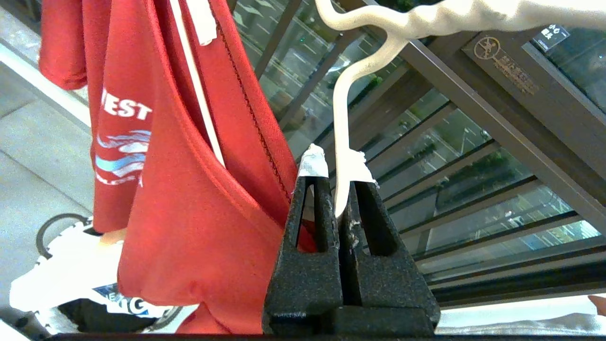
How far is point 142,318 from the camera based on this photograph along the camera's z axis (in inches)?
26.17

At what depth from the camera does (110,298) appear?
65.9cm

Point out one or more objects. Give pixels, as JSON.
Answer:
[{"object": "cream hanger", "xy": [345, 118]}]

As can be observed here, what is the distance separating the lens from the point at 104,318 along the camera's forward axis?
0.65m

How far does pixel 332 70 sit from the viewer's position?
75.5cm
